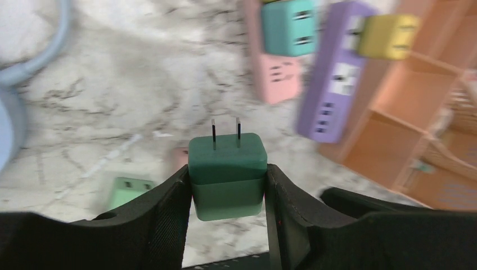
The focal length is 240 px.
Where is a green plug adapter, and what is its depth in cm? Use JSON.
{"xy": [227, 157], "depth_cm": 12.0}
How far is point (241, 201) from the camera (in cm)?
13.4
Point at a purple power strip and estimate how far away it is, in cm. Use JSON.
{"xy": [328, 98], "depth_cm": 28.0}
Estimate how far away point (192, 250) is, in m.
0.306
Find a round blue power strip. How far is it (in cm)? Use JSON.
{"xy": [12, 106], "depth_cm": 16.4}
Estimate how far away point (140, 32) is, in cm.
19.9
